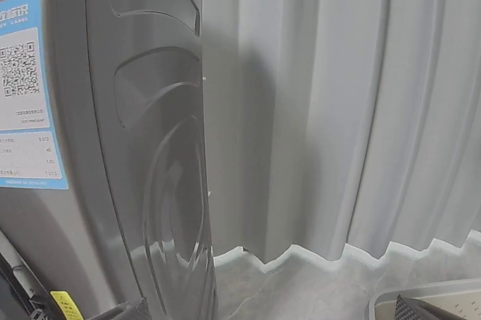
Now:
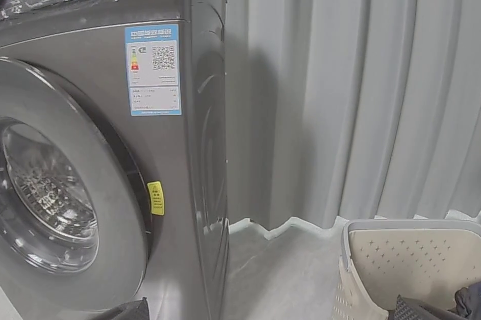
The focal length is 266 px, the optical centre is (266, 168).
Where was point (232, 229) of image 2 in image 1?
[219, 261]
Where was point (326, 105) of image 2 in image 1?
[335, 117]
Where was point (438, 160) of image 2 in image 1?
[462, 178]
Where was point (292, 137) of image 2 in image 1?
[293, 156]
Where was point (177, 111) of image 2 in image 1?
[59, 180]
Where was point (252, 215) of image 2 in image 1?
[245, 243]
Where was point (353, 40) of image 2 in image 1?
[372, 34]
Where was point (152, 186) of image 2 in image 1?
[60, 294]
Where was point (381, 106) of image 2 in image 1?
[402, 118]
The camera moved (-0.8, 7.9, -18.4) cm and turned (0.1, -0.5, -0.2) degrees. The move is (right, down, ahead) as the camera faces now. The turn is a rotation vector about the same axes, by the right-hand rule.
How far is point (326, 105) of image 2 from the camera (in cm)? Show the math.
Match in image 1: (335, 117)
Lens distortion: small
Without the rotation = (335, 117) rotated by (-0.1, 0.5, 0.2) degrees = (338, 118)
Shift in y = 118 - 105 = 13 px
Pixels from centre = 118 - 168 = -50 px
Depth = (focal length * move down - pixels from centre * move ahead) / shift = (266 * 7.9 - (-50) * (-18.4)) / 13 = (2101.4 - 920) / 13 = 1181.4 / 13 = 90.9 cm
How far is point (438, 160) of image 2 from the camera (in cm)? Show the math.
Match in image 1: (462, 178)
Lens distortion: too large to triangulate
Depth by eye ≈ 103.3 cm
